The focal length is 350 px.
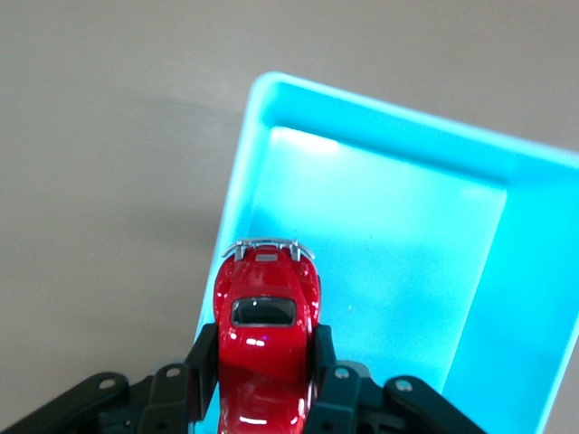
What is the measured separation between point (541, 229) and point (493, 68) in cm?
14.4

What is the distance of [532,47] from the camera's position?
299 mm

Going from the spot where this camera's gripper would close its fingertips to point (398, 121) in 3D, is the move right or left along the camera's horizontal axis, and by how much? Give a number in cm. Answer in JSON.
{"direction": "right", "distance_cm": 7.6}

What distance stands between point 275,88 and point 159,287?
0.206 meters

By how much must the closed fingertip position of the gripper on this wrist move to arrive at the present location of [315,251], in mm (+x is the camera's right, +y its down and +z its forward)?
(32, -30, 149)

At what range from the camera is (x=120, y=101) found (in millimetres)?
293

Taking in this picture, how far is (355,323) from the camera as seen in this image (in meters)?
0.323

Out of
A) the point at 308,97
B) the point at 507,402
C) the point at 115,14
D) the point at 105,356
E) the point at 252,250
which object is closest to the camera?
the point at 252,250

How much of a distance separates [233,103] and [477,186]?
22.5cm

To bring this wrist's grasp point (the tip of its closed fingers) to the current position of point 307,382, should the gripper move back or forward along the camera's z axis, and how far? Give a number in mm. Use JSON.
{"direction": "back", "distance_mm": 28}

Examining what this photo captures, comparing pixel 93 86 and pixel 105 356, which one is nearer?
pixel 93 86

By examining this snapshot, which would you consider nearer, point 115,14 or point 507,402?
point 507,402

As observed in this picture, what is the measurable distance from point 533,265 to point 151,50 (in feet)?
1.144

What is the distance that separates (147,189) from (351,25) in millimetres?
222

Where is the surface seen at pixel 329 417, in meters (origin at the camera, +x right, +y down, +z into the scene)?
(0.010, 0.051, 0.089)

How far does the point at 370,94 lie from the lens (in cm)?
29.9

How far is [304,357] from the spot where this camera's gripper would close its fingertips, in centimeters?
3.6

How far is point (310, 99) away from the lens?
0.216m

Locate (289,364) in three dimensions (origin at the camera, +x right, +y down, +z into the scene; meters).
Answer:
(-0.001, 0.055, 0.131)

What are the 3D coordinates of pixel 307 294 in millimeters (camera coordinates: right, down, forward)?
(7, 33, 152)

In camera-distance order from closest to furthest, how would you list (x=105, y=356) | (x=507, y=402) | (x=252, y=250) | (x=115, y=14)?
1. (x=252, y=250)
2. (x=507, y=402)
3. (x=115, y=14)
4. (x=105, y=356)

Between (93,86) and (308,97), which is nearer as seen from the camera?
(308,97)

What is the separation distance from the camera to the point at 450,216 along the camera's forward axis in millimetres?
312

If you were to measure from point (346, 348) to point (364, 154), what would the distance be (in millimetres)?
179

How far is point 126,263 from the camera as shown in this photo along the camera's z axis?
0.309m

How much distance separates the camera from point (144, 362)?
321 millimetres

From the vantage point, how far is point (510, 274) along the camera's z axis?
0.283 metres
